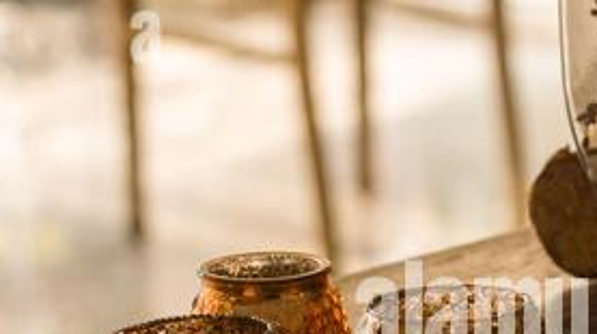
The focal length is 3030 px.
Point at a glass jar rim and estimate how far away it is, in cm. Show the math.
Pixel: (259, 261)
Edges: (197, 270), (330, 266)
Apparent size = √((330 − 197)² + (270 − 266)²) = 133 px
Physical size ≈ 6.3 cm
Distance from the camera = focal length × physical size ÷ apparent size = 3030 × 6.3 ÷ 133 = 143.5 cm
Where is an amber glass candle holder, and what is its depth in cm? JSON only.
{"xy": [285, 307], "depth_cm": 138.6}
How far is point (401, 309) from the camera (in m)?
1.348
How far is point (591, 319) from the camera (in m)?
1.526
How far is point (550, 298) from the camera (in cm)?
156.2
